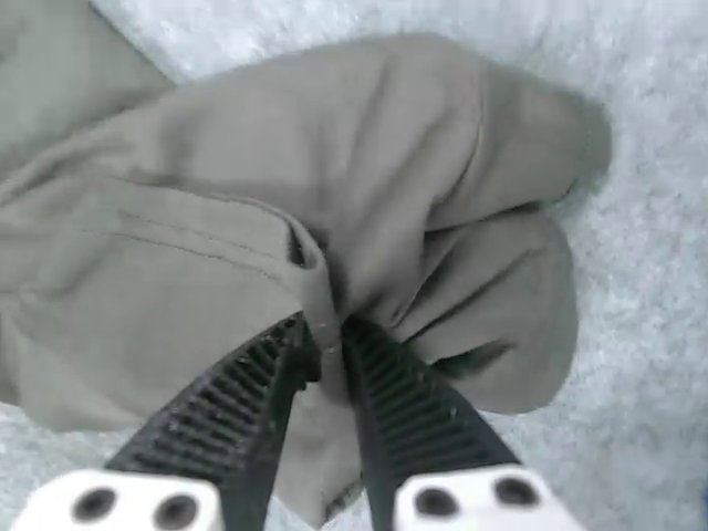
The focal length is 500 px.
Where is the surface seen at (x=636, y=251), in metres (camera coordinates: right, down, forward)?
(0.096, -0.003, 0.168)

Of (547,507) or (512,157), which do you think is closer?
(547,507)

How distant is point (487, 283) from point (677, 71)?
0.289 feet

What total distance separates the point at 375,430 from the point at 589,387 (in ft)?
0.396

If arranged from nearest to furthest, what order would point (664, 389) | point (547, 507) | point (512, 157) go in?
point (547, 507), point (512, 157), point (664, 389)

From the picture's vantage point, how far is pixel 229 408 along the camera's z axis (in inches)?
3.76

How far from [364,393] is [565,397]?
109 millimetres

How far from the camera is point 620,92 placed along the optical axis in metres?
0.157

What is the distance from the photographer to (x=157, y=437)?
8.7cm

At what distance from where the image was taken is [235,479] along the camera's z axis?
8.0 centimetres

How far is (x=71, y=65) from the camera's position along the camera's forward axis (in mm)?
158

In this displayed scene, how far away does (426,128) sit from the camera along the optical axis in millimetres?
136

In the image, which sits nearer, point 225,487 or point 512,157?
point 225,487

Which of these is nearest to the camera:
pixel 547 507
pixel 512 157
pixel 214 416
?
pixel 547 507

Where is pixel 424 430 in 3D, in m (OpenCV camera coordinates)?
(0.014, 0.031, 0.091)

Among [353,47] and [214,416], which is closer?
[214,416]

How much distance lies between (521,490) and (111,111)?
157mm

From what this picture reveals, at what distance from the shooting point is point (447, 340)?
0.492 feet

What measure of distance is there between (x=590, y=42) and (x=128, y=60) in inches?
5.63

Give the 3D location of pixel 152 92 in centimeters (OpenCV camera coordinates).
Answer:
(-6.2, -5.4, 16.1)

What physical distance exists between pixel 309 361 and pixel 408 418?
4.1 centimetres

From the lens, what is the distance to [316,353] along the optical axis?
13.5 cm

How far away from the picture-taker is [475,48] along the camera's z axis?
157 millimetres
